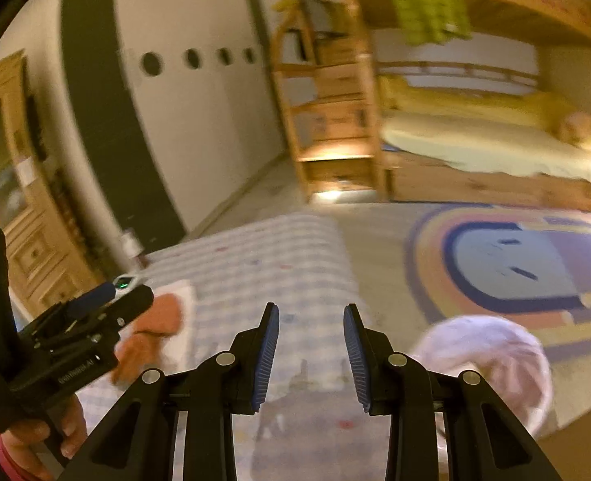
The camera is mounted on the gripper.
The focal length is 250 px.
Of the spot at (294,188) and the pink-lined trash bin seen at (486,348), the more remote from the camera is the spot at (294,188).
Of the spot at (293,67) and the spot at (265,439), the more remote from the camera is the spot at (293,67).
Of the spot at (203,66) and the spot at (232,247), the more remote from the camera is the spot at (203,66).
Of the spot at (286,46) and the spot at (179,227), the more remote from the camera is the spot at (286,46).
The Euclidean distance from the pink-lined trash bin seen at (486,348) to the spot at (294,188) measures 5 feet.
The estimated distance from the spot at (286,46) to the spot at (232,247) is 9 feet.
